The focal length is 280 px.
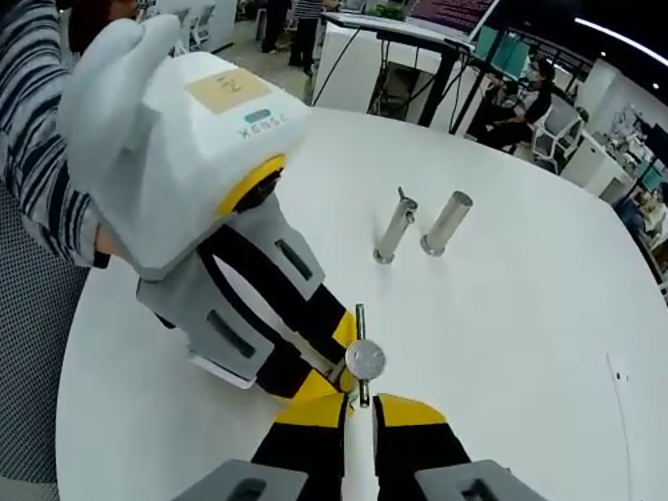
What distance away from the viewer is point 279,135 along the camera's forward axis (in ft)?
0.238

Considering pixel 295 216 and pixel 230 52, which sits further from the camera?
pixel 230 52

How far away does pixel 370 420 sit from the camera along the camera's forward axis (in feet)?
0.508

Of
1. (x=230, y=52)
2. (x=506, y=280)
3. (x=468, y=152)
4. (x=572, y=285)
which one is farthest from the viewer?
(x=230, y=52)

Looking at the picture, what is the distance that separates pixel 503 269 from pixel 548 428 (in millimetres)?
174

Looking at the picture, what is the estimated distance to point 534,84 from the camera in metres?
1.490

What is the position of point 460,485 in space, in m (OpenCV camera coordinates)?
(0.028, 0.052, 0.041)

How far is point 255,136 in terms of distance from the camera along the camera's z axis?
66 millimetres

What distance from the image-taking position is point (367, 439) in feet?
0.480

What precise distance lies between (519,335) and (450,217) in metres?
0.130

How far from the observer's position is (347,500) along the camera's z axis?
118 millimetres

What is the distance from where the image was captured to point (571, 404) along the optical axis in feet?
0.560

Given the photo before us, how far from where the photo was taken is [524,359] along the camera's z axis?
0.653 feet

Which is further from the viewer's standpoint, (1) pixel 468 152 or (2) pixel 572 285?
(1) pixel 468 152

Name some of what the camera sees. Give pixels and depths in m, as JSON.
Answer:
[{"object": "thin cotter pin", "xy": [360, 329], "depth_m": 0.152}]

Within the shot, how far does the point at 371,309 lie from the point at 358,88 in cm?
186.8

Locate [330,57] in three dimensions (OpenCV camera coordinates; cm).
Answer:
(-3.9, -126.6, 154.0)

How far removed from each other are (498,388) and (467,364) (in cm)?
3.6
